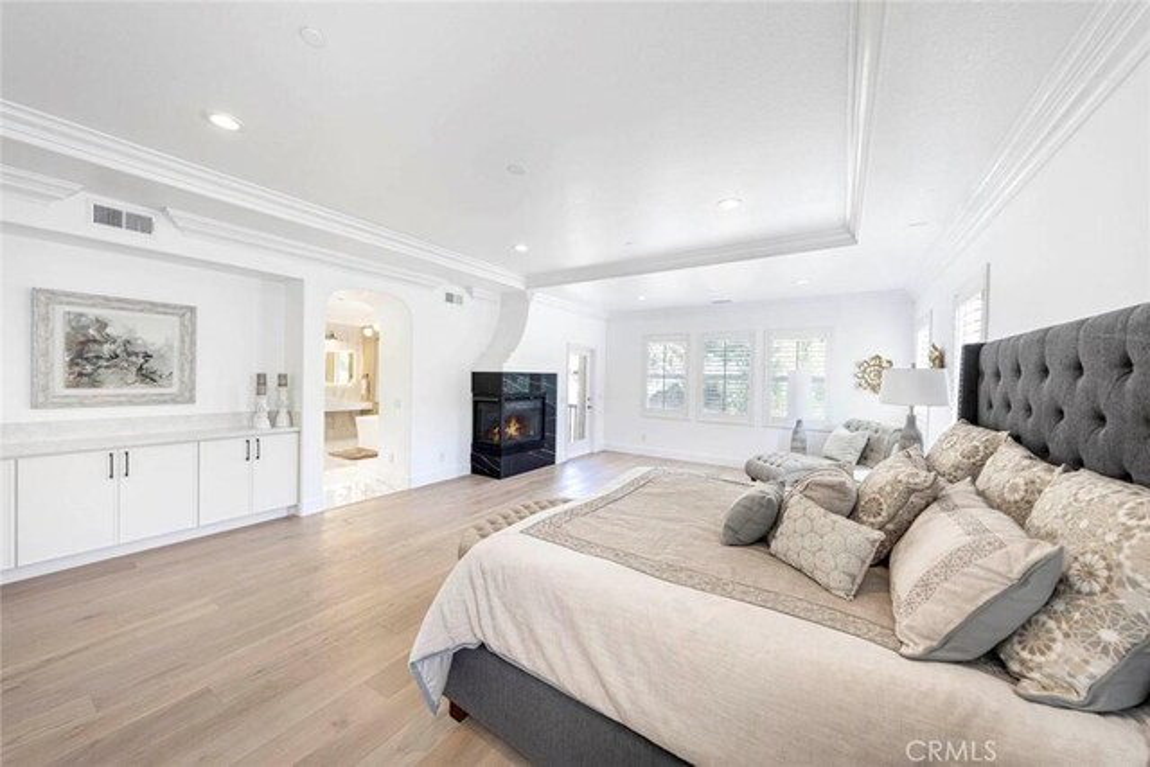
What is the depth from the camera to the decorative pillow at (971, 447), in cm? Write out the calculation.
Edges: (927, 464), (1008, 434)
Physical span parallel to the image plane ≈ 38.3 cm
Span in the image = √((1008 − 927)² + (464 − 434)²) = 86 px
Focal length ≈ 430 px
Depth = focal length × physical span ÷ span in the image = 430 × 38.3 ÷ 86 = 191.5 cm
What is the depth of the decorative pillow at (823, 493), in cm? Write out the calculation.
Edges: (787, 484), (856, 505)
Physical span parallel to the image plane ≈ 29.3 cm
Span in the image = √((856 − 787)² + (505 − 484)²) = 72 px
Depth = focal length × physical span ÷ span in the image = 430 × 29.3 ÷ 72 = 175.0 cm
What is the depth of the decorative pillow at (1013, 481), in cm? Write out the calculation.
Edges: (1032, 453), (993, 508)
Physical span parallel to the image plane ≈ 22.9 cm
Span in the image = √((1032 − 993)² + (508 − 453)²) = 67 px
Depth = focal length × physical span ÷ span in the image = 430 × 22.9 ÷ 67 = 147.0 cm
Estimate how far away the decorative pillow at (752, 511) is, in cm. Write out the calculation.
Edges: (751, 485), (751, 545)
Physical span parallel to the image plane ≈ 25.0 cm
Span in the image = 545 − 485 = 60 px
Depth = focal length × physical span ÷ span in the image = 430 × 25.0 ÷ 60 = 179.2 cm
